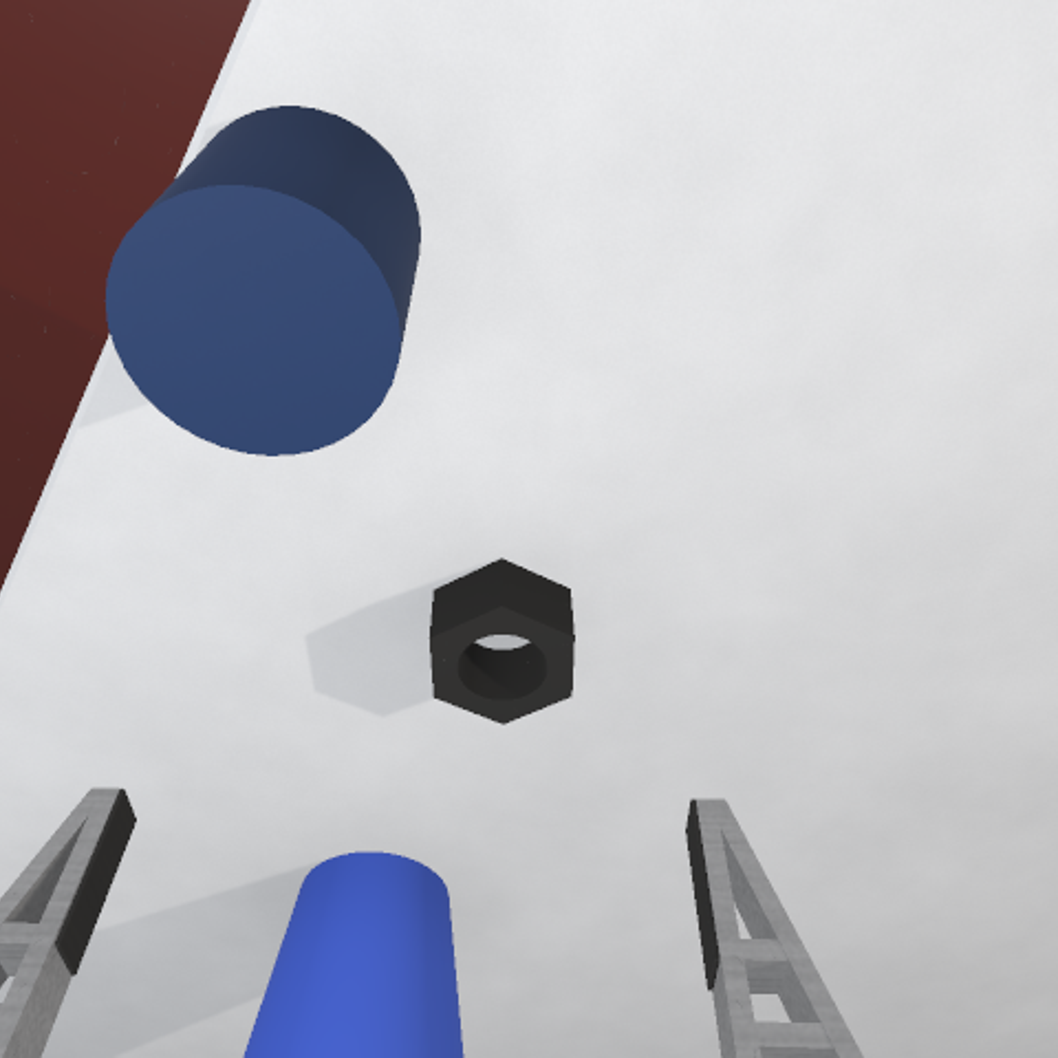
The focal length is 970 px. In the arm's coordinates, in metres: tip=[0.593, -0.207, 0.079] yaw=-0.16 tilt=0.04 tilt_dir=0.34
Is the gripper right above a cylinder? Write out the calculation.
Cylinder: pixel (270, 285)
Going straight down, the gripper lands at: (445, 413)
Error right in the picture ≈ -0.025 m
Error up in the picture ≈ 0.056 m
Picture right, in the arm's axes = (cos(yaw), sin(yaw)) = (cos(-0.16), sin(-0.16)) = (0.987, -0.159)
Picture up, in the arm's axes = (-sin(yaw), cos(yaw)) = (0.159, 0.987)
Move = error right × picture right + error up × picture up = -0.025 × (0.987, -0.159) + 0.056 × (0.159, 0.987) = (-0.016, 0.059) m
Target = tip + move = (0.593, -0.207) + (-0.016, 0.059) = (0.577, -0.148) m
Length of the move = √((-0.016)² + 0.059²) = 0.061 m
Lined up (within 0.02 m)? 0.061 ≥ 0.02, so no
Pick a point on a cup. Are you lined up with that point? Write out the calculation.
Cup: pixel (364, 966)
Going straight down, the gripper lands at: (445, 413)
Error right in the picture ≈ -0.031 m
Error up in the picture ≈ -0.171 m
Picture right, in the arm's axes = (cos(yaw), sin(yaw)) = (cos(-0.16), sin(-0.16)) = (0.987, -0.159)
Picture up, in the arm's axes = (-sin(yaw), cos(yaw)) = (0.159, 0.987)
Move = error right × picture right + error up × picture up = -0.031 × (0.987, -0.159) + (-0.171) × (0.159, 0.987) = (-0.058, -0.164) m
Target = tip + move = (0.593, -0.207) + (-0.058, -0.164) = (0.535, -0.371) m
Length of the move = √((-0.058)² + (-0.164)²) = 0.174 m
Lined up (within 0.02 m)? 0.174 ≥ 0.02, so no
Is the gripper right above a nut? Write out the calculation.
Nut: pixel (494, 671)
Going straight down, the gripper lands at: (445, 413)
Error right in the picture ≈ 0.011 m
Error up in the picture ≈ -0.079 m
Picture right, in the arm's axes = (cos(yaw), sin(yaw)) = (cos(-0.16), sin(-0.16)) = (0.987, -0.159)
Picture up, in the arm's axes = (-sin(yaw), cos(yaw)) = (0.159, 0.987)
Move = error right × picture right + error up × picture up = 0.011 × (0.987, -0.159) + (-0.079) × (0.159, 0.987) = (-0.002, -0.080) m
Target = tip + move = (0.593, -0.207) + (-0.002, -0.080) = (0.591, -0.287) m
Length of the move = √((-0.002)² + (-0.080)²) = 0.080 m
Lined up (within 0.02 m)? 0.080 ≥ 0.02, so no
